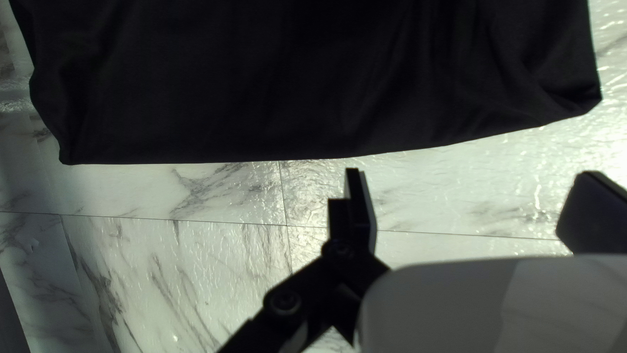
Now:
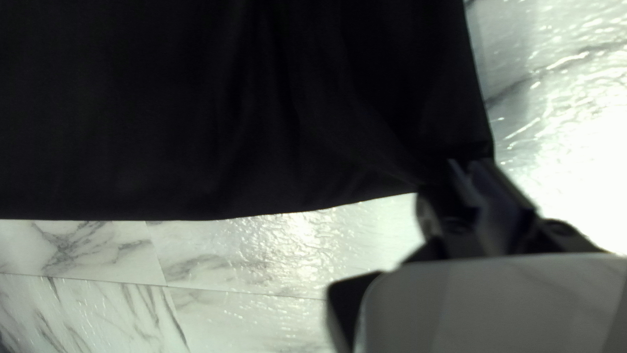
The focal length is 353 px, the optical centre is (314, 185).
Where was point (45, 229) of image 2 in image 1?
[184, 174]
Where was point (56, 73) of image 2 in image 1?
[233, 38]
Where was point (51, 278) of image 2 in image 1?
[176, 222]
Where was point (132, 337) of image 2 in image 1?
[240, 278]
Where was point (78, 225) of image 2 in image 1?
[216, 169]
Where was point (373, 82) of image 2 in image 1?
[506, 37]
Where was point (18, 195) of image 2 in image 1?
[171, 142]
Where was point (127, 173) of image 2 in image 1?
[277, 119]
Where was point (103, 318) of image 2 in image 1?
[217, 259]
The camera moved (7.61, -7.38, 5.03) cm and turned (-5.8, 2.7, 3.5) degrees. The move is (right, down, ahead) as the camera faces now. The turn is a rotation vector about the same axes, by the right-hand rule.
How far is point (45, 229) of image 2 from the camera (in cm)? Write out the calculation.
Same point in image 1: (184, 174)
Lens distortion: small
Without the rotation = (184, 174) rotated by (5.8, -2.7, -3.5) degrees = (162, 146)
Disparity in x = 162 − 45 = 117 px
Pixels from centre = 162 − 314 = -152 px
Depth = (focal length × move right − pixels from centre × move ahead) / disparity = (353 × 7.61 − (-152) × 5.03) / 117 = (2686.33 − (-764.56)) / 117 = 3450.89 / 117 = 29.5 cm
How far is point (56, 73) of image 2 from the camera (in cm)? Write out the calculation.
Same point in image 1: (233, 38)
Lens distortion: small
Without the rotation = (233, 38) rotated by (5.8, -2.7, -3.5) degrees = (200, -2)
Disparity in x = 200 − 56 = 144 px
Pixels from centre = 200 − 314 = -114 px
Depth = (focal length × move right − pixels from centre × move ahead) / disparity = (353 × 7.61 − (-114) × 5.03) / 144 = (2686.33 − (-573.42)) / 144 = 3259.75 / 144 = 22.6 cm
